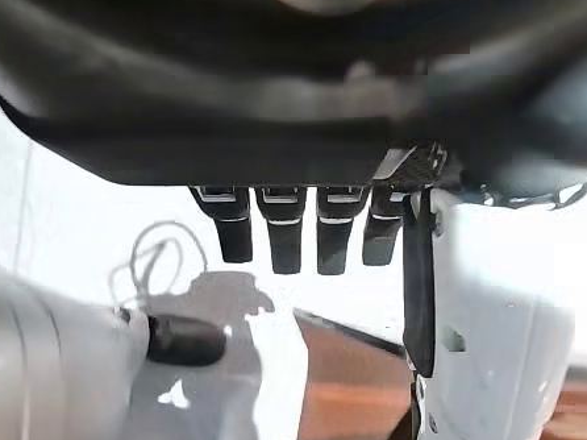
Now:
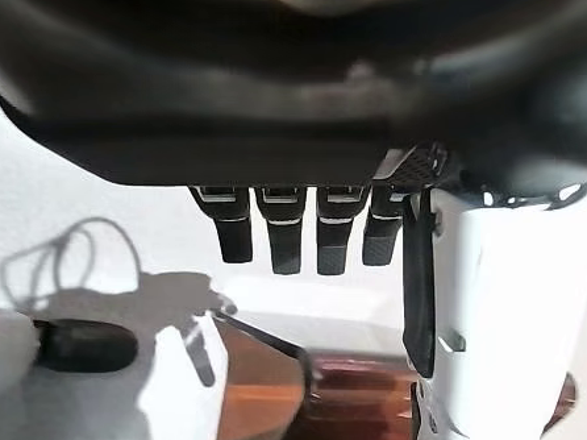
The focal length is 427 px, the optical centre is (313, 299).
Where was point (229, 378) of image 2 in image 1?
[310, 377]
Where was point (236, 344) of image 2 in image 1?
[319, 343]
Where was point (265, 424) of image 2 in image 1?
[348, 422]
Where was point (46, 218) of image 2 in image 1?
[146, 220]
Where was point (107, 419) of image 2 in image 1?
[199, 410]
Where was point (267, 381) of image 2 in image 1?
[350, 378]
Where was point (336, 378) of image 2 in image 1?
hidden
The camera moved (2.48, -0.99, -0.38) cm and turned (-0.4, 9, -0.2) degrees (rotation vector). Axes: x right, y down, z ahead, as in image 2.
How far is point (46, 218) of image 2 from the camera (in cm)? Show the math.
Same point in image 1: (146, 220)
Lens distortion: small
Without the rotation = (146, 220) rotated by (0.4, -9, 0.2) degrees = (63, 210)
Disparity in x = 63 - 46 = 17 px
Pixels from centre = 63 - 313 = -250 px
Depth = (focal length × move right - pixels from centre × move ahead) / disparity = (427 × 2.48 - (-250) × (-0.38)) / 17 = (1058.96 - 95) / 17 = 963.96 / 17 = 56.7 cm
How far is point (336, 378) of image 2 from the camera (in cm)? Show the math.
Same point in image 1: hidden, so can't triangulate
Depth ≈ 27.9 cm
